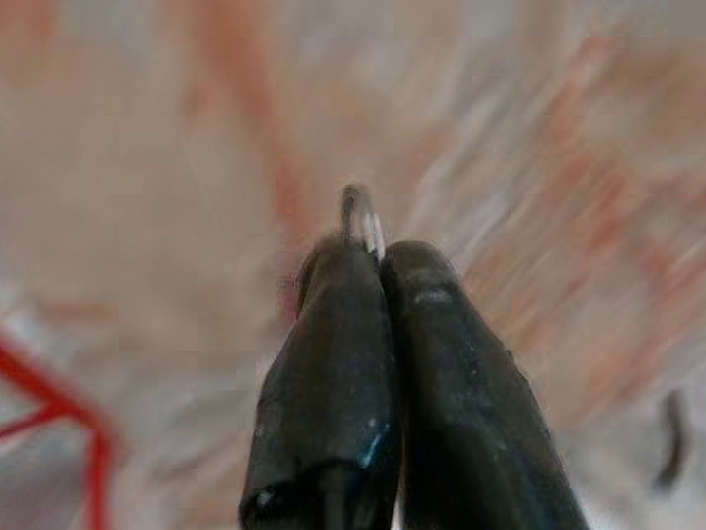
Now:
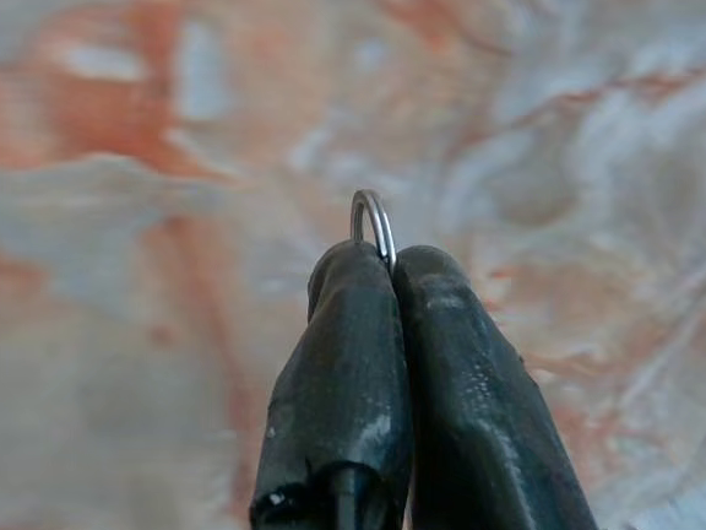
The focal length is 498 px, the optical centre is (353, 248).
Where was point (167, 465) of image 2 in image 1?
[205, 274]
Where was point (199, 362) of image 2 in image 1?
[223, 154]
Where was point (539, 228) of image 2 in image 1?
[633, 4]
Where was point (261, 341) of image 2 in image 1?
[290, 134]
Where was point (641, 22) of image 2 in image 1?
out of view
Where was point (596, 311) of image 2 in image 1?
[699, 134]
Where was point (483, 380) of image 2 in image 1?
on the gripper
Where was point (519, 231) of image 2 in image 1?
[604, 5]
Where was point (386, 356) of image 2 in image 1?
on the gripper
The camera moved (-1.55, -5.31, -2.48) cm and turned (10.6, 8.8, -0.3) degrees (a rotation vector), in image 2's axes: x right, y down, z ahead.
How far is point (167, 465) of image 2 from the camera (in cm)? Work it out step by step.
Match in image 1: (205, 274)
Lens distortion: small
With the camera's turn undone = (205, 274) rotated by (-10.6, -8.8, 0.3) degrees = (111, 372)
Shift in y = 372 - 465 = -93 px
Pixels from centre = 372 - 248 = 124 px
Depth = (focal length × move down - pixels from centre × move ahead) / shift = (498 × (-5.31) - 124 × (-2.48)) / (-93) = (-2644.38 - (-307.52)) / (-93) = -2336.86 / (-93) = 25.1 cm
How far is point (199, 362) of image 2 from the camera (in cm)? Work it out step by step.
Match in image 1: (223, 154)
Lens distortion: small
With the camera's turn undone = (223, 154) rotated by (-10.6, -8.8, 0.3) degrees = (141, 244)
Shift in y = 244 - 362 = -118 px
Pixels from centre = 244 - 248 = -4 px
Depth = (focal length × move down - pixels from centre × move ahead) / shift = (498 × (-5.31) - (-4) × (-2.48)) / (-118) = (-2644.38 - 9.92) / (-118) = -2654.3 / (-118) = 22.5 cm
